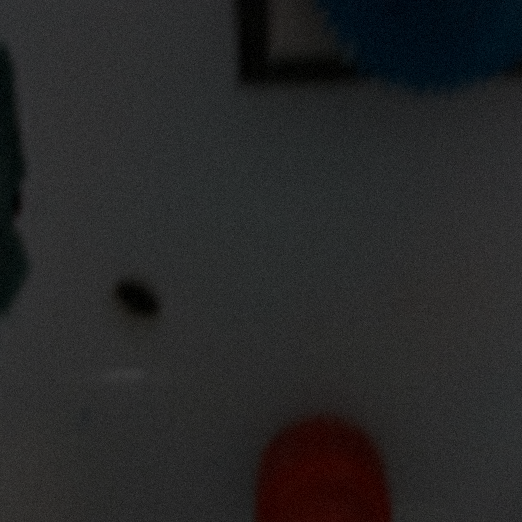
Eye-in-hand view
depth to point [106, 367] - 349 mm
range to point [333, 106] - 277 mm
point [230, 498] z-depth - 383 mm
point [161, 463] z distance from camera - 375 mm
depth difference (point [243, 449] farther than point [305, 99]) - 89 mm
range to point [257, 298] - 317 mm
